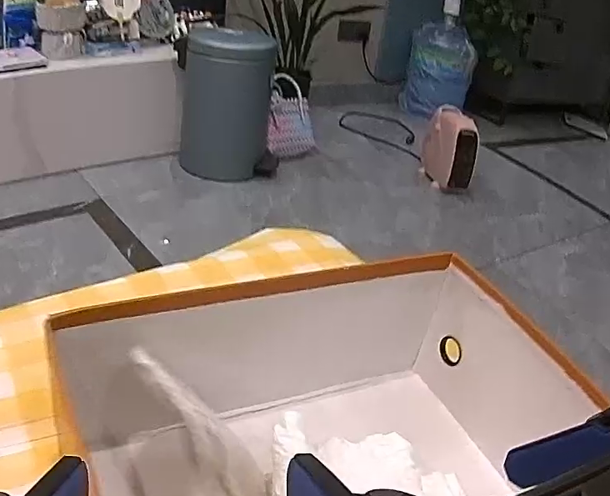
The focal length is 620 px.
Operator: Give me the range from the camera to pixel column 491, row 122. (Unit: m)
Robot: 2.66 metres.
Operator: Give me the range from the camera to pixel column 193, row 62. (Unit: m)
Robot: 1.55 metres.
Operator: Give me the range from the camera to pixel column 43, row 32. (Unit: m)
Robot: 1.50 metres.
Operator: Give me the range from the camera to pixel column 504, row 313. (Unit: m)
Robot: 0.41 metres.
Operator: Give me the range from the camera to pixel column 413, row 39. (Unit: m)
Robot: 2.46 metres.
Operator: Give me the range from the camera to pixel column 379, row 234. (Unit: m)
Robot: 1.57 metres.
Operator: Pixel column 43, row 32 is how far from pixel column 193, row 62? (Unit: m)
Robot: 0.42 metres.
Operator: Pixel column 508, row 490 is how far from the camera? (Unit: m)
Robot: 0.41 metres.
